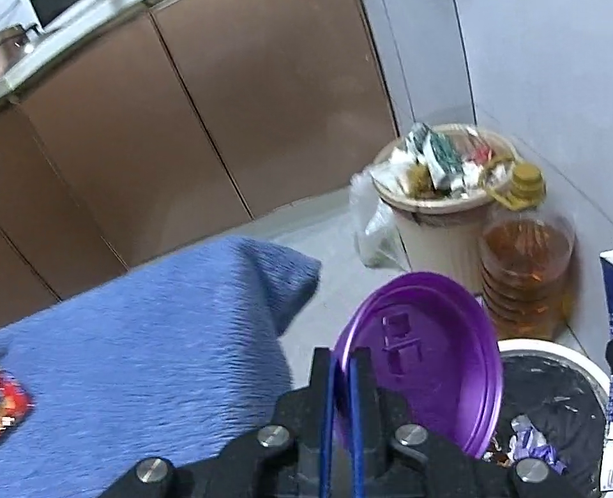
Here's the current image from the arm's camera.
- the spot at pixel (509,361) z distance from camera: 15.2 in
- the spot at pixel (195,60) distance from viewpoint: 31.6 in
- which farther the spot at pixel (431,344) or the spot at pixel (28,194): The spot at pixel (28,194)
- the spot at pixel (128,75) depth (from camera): 31.4 in
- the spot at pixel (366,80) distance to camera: 34.5 in
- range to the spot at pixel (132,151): 36.2 in
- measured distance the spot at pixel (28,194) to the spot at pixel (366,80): 34.7 in
